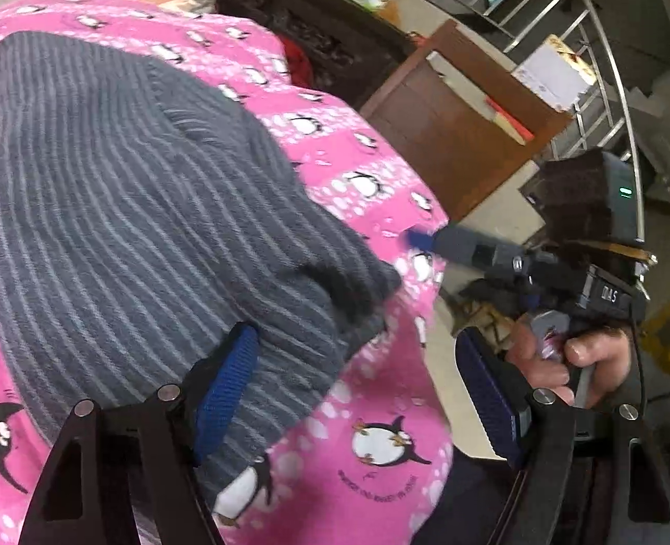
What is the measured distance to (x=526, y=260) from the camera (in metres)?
0.134

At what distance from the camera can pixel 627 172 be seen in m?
0.132

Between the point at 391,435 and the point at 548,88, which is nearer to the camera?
the point at 391,435

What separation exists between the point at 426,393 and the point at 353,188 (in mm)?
282

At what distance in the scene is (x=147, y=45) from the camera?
0.274m

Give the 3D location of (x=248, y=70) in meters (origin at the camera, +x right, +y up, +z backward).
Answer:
(-0.151, 0.333, -0.444)

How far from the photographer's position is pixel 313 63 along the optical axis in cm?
84.1

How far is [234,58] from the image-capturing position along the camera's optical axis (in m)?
0.427

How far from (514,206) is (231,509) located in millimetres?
1816

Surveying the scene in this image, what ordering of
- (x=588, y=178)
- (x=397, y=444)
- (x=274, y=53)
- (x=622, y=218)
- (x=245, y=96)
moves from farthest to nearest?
(x=274, y=53)
(x=245, y=96)
(x=397, y=444)
(x=588, y=178)
(x=622, y=218)

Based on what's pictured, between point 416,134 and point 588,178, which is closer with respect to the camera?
point 588,178

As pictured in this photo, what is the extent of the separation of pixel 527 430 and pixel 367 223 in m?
0.355

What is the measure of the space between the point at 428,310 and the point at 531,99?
0.541 m

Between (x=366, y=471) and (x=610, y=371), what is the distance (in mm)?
182

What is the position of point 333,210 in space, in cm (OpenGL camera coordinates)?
(-0.2, 7.7, -39.1)

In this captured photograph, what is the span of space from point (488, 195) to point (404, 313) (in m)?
0.435

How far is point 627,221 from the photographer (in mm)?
134

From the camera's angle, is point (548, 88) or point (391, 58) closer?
point (391, 58)

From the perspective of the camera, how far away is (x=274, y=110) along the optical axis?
43.4cm

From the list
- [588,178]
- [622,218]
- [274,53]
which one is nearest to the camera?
[622,218]

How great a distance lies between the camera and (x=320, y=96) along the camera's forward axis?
0.539 metres

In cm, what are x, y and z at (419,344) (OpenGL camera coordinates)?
(8.8, -7.6, -32.4)

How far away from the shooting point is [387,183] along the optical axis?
1.537 ft
